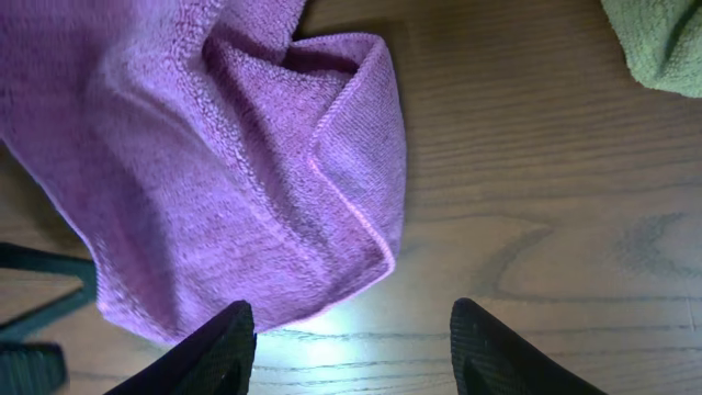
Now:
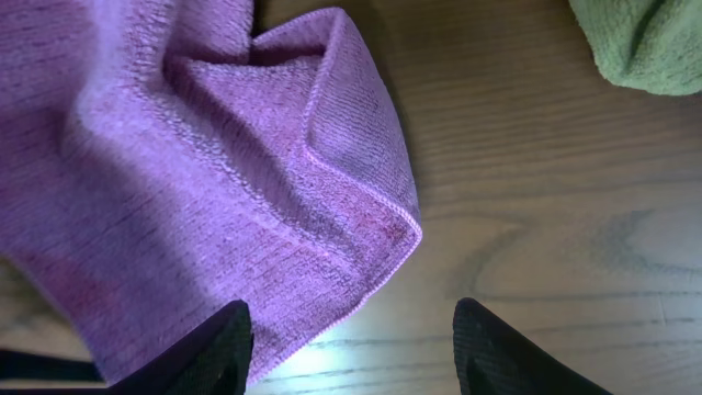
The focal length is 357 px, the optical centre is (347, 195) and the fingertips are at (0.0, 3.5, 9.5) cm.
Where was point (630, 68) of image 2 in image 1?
[664, 71]
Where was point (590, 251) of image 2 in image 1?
[617, 254]
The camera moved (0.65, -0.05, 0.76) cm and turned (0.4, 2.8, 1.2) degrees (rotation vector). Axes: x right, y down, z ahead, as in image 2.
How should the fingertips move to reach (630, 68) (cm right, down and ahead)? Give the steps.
In image 1: (664, 71)
Lens distortion: small
With the camera's turn undone = (664, 71) rotated by (-0.4, -2.8, -1.2) degrees = (631, 73)
Disparity in y = 73 - 68 = 5 px, too small to triangulate
Estimated depth ≈ 18.5 cm
Right of the camera ≈ 14.8 cm
Down from the camera ≈ -6.7 cm
From the fingertips = (right, down, depth) - fingertips = (14.8, -6.7, 18.5) - (0.0, 3.5, 9.5) = (14.8, -10.2, 9.0) cm
Would the fingertips close on that exact spot? no
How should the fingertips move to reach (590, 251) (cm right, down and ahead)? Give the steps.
In image 1: (617, 254)
Lens distortion: small
With the camera's turn undone = (617, 254) rotated by (-0.4, -2.8, -1.2) degrees = (592, 249)
Disparity in x = 592 - 590 = 2 px, too small to triangulate
Estimated depth ≈ 21.9 cm
Right of the camera ≈ 15.1 cm
Down from the camera ≈ 3.5 cm
From the fingertips = (right, down, depth) - fingertips = (15.1, 3.5, 21.9) - (0.0, 3.5, 9.5) = (15.1, 0.0, 12.4) cm
Would the fingertips close on that exact spot? no
